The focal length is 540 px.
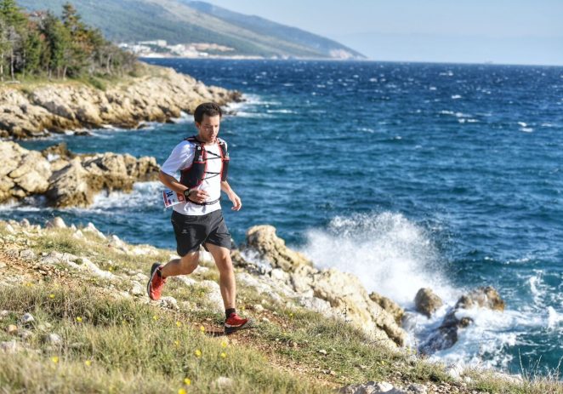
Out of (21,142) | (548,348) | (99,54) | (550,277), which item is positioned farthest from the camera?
(99,54)

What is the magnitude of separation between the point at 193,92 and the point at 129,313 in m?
70.7

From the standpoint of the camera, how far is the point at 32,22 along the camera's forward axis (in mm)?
69000

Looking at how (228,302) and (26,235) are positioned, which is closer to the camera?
(228,302)

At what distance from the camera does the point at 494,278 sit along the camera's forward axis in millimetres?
20453

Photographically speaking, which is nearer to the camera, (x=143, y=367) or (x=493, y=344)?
(x=143, y=367)

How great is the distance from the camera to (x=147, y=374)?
420cm

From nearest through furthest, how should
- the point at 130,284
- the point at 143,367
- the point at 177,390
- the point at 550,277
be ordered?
the point at 177,390 → the point at 143,367 → the point at 130,284 → the point at 550,277

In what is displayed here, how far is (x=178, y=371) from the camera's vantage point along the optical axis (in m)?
4.64

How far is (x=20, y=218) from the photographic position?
24.2 metres

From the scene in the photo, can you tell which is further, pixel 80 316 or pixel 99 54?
pixel 99 54

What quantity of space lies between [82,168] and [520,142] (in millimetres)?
39729

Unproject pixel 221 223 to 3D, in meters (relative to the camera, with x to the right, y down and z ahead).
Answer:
(-0.73, 0.32, 6.53)

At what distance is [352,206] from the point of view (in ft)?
96.8

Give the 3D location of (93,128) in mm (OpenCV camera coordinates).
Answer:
(-17903, -6576, 51406)

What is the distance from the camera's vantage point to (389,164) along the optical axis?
136 ft

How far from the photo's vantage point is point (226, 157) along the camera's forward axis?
6289 mm

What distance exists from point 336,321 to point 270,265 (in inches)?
343

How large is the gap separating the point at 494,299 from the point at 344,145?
3314cm

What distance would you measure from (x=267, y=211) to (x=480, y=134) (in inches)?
1367

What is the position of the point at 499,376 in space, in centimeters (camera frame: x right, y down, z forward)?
(285, 234, 703)

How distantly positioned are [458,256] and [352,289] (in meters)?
9.49

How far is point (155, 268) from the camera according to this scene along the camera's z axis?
7105 millimetres
